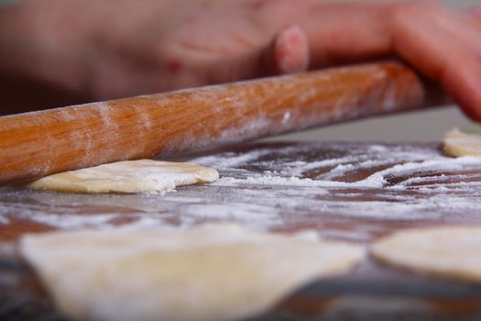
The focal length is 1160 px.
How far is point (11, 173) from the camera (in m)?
0.464
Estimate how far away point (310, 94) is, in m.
0.604
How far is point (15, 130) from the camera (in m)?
0.465
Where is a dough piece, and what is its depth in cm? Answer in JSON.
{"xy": [127, 178], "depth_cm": 48.6}
